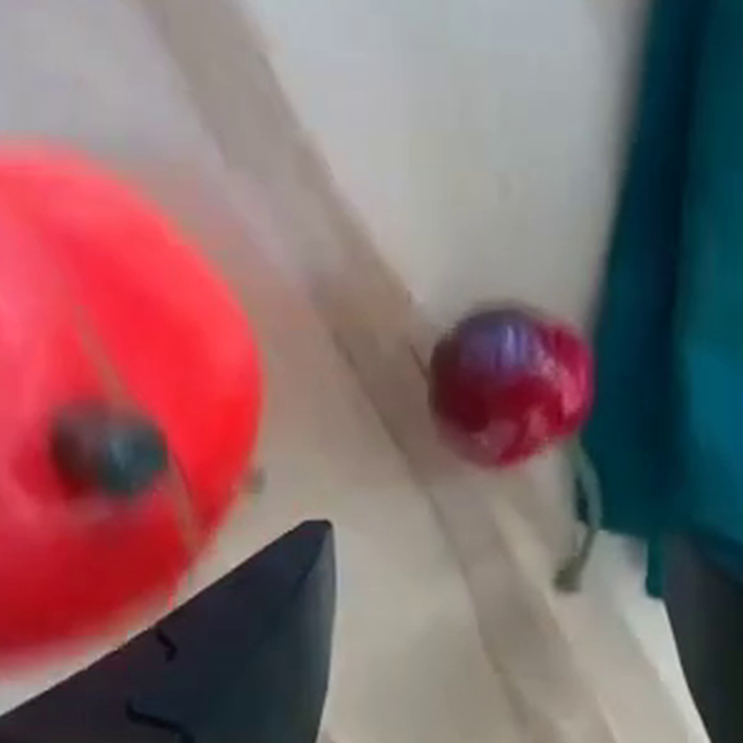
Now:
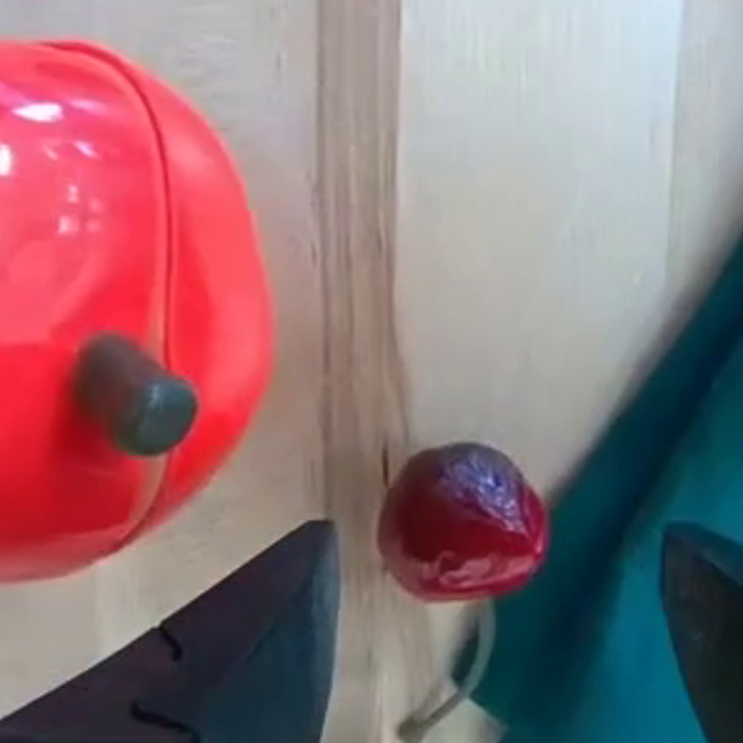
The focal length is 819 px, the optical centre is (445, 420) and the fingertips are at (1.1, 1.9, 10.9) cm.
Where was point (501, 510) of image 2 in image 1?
[534, 365]
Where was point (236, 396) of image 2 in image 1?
[238, 374]
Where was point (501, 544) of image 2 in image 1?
[544, 391]
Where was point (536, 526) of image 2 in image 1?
[573, 362]
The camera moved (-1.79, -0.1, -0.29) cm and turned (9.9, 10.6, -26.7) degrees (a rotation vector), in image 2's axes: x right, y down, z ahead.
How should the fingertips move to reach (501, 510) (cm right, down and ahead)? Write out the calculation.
Match in image 1: (534, 365)
Lens distortion: small
With the camera's turn undone = (534, 365) rotated by (-9.9, -10.6, 26.7) degrees = (370, 513)
Parallax in x = 370 − 501 = -131 px
Pixels from centre = 370 − 445 = -75 px
Depth = (focal length × move right − pixels from centre × move ahead) / parallax = (819 × (-1.79) − (-75) × (-0.29)) / (-131) = (-1466.01 − 21.75) / (-131) = -1487.76 / (-131) = 11.4 cm
Right of the camera = (x − centre x) × depth / focal length = (501 − 445) × 11.4 / 819 = 0.8 cm
Down from the camera = (y − centre y) × depth / focal length = (510 − 420) × 11.4 / 819 = 1.3 cm
Offset = (right, down, depth) − fingertips = (0.8, 1.3, 11.4) − (1.1, 1.9, 10.9) = (-0.3, -0.6, 0.5) cm
Between the fingers? maybe
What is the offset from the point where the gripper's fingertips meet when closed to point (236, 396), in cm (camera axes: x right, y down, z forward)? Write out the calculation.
Match in image 1: (238, 374)
Lens distortion: small
With the camera's turn undone = (238, 374) rotated by (-9.9, -10.6, 26.7) degrees = (87, 383)
Parallax in x = 87 − 236 = -149 px
Pixels from centre = 87 − 445 = -358 px
Depth = (focal length × move right − pixels from centre × move ahead) / parallax = (819 × (-1.79) − (-358) × (-0.29)) / (-149) = (-1466.01 − 103.82) / (-149) = -1569.83 / (-149) = 10.5 cm
Right of the camera = (x − centre x) × depth / focal length = (236 − 445) × 10.5 / 819 = -2.7 cm
Down from the camera = (y − centre y) × depth / focal length = (396 − 420) × 10.5 / 819 = -0.3 cm
Offset = (right, down, depth) − fingertips = (-2.7, -0.3, 10.5) − (1.1, 1.9, 10.9) = (-3.8, -2.2, -0.4) cm
Between the fingers? no
